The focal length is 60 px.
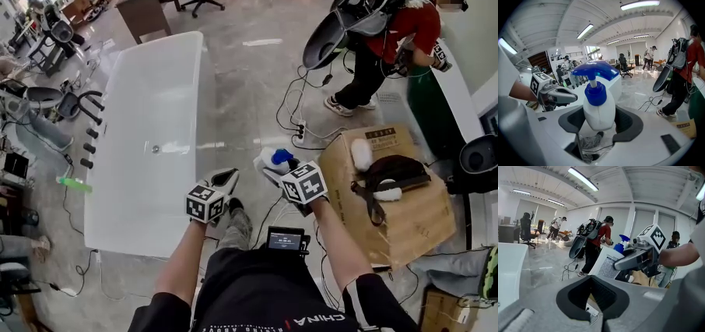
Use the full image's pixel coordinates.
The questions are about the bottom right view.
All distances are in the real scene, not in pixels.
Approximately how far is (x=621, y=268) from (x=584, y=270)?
1288 millimetres

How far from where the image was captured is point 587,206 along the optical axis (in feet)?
11.071

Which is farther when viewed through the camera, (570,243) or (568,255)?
(570,243)

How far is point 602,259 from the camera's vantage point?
0.172m

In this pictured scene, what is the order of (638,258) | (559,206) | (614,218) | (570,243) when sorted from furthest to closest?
(559,206) > (570,243) > (614,218) > (638,258)

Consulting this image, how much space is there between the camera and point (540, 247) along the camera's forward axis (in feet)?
5.334

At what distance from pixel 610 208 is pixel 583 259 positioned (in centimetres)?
281.3

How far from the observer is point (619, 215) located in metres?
2.585

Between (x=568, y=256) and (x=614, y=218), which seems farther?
(x=614, y=218)

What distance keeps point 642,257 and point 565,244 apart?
3410 mm

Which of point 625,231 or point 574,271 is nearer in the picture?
point 574,271

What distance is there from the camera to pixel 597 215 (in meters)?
3.018

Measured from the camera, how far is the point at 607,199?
249.5cm

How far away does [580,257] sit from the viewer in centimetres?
207.0

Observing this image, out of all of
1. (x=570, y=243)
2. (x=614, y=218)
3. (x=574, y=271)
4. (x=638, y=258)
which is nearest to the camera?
(x=638, y=258)

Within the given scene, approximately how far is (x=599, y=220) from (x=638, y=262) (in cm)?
343.3

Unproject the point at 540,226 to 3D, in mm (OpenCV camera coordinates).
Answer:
(-4792, -1807, 3157)

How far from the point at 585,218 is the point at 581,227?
2.117m

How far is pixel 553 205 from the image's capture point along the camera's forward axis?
3564 millimetres

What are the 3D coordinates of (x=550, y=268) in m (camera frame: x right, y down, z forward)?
(-1.165, 0.482, 1.080)

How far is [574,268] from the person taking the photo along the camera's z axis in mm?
1490

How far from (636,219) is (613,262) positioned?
277.2cm

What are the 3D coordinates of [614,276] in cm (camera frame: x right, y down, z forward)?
(4.1, 8.6, 18.2)
